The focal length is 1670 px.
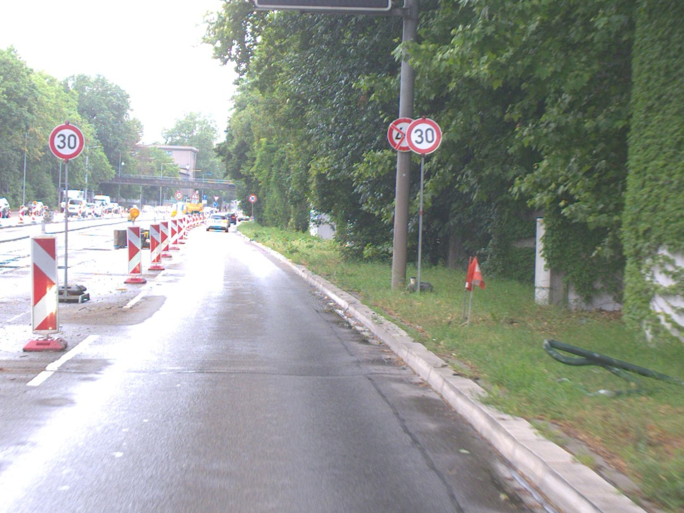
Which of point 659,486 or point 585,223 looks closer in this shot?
point 659,486

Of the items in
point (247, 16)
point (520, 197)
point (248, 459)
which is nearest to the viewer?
point (248, 459)

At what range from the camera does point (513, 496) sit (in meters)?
9.34

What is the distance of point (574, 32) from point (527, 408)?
11.7m

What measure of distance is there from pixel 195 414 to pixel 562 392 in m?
2.77

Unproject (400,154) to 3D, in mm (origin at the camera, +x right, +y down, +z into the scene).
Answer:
(1122, -1911, 31664)

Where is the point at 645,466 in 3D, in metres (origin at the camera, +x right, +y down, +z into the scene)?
(1.53, 1.05, 8.48)

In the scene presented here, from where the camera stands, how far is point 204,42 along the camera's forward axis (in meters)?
50.7

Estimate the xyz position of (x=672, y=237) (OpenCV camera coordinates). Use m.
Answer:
(3.68, -0.22, 18.74)

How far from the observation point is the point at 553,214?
30744 mm

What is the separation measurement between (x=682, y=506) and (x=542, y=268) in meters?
22.9

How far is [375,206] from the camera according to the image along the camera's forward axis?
4480 cm

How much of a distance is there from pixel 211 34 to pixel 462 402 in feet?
125

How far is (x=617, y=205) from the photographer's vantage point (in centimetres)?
2255

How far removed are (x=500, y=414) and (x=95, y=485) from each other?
349cm

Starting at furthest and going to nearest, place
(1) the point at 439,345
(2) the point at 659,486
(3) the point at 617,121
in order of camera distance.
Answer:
(3) the point at 617,121 → (1) the point at 439,345 → (2) the point at 659,486

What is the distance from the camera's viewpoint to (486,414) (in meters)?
12.3

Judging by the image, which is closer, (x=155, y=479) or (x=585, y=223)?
(x=155, y=479)

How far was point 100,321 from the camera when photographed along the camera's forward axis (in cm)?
2288

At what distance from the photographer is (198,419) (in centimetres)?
1225

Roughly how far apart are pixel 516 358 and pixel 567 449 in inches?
239

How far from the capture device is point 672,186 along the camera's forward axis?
18.9 metres
